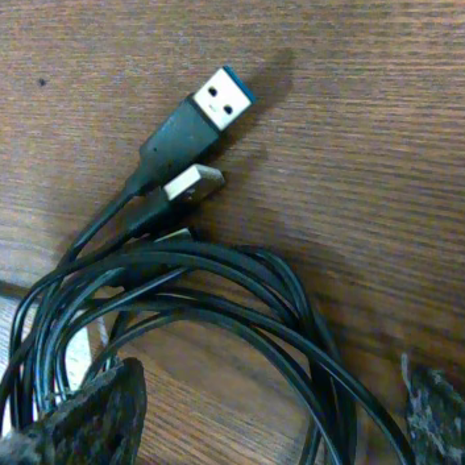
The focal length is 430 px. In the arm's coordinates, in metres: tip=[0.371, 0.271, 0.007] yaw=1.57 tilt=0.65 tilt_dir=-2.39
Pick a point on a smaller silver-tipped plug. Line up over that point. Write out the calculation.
Smaller silver-tipped plug: at (192, 186)
Where the gripper would land: (296, 372)
Gap right in the picture ≈ -0.032 m
Gap up in the picture ≈ 0.047 m
Picture right, in the arm's axes = (cos(yaw), sin(yaw)) = (cos(1.57), sin(1.57)) = (0.001, 1.000)
Picture up, in the arm's axes = (-sin(yaw), cos(yaw)) = (-1.000, 0.001)
Move = gap right × picture right + gap up × picture up = -0.032 × (0.001, 1.000) + 0.047 × (-1.000, 0.001) = (-0.047, -0.032) m
Target = tip + move = (0.371, 0.271) + (-0.047, -0.032) = (0.324, 0.239) m
Distance to move = √((-0.047)² + (-0.032)²) = 0.057 m
Lined up before the move (within 0.02 m)? 0.057 ≥ 0.02, so no
